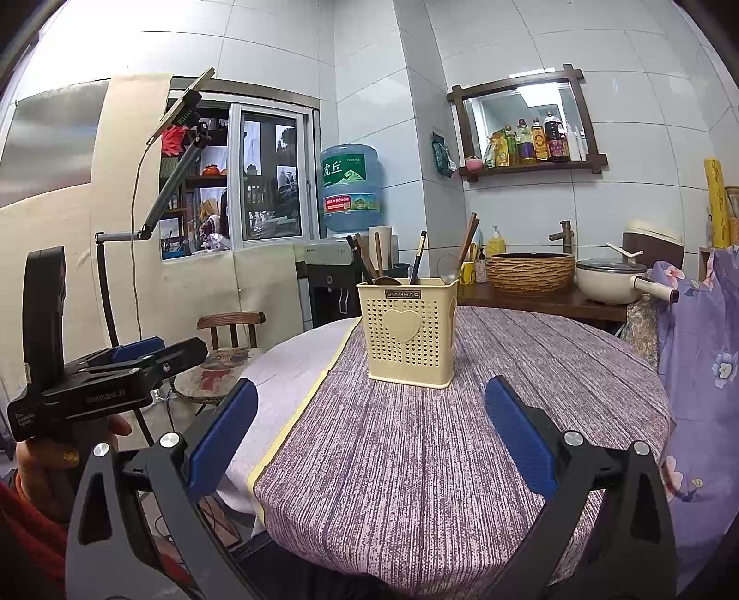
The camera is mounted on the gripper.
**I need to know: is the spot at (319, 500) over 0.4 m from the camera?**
Nope

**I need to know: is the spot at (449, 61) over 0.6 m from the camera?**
Yep

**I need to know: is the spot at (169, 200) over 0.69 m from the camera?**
Nope

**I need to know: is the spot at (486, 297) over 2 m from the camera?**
Nope

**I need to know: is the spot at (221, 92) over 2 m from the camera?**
Nope

